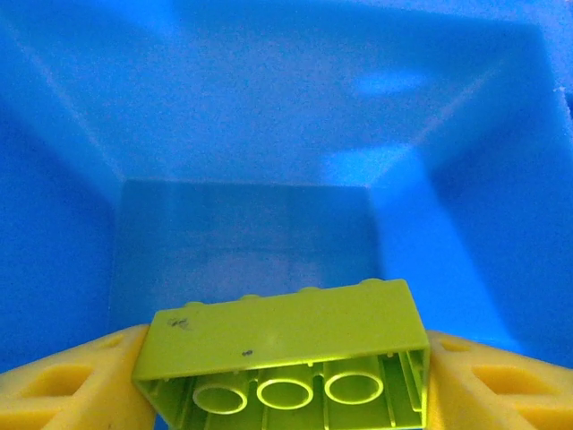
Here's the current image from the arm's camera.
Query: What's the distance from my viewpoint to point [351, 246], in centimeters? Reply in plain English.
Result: The camera sees point [351, 246] at a depth of 17.9 cm.
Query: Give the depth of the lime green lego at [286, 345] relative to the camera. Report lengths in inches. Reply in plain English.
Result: Along the camera's viewing axis, the lime green lego at [286, 345] is 2.9 in out.
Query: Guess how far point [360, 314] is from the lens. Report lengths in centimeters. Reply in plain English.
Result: The distance between the lens and point [360, 314] is 7.7 cm.
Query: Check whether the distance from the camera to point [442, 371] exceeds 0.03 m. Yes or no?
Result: yes
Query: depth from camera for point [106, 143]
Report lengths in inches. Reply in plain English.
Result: From the viewpoint of this photo, point [106, 143] is 5.8 in away.
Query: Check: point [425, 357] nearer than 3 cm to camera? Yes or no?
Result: no
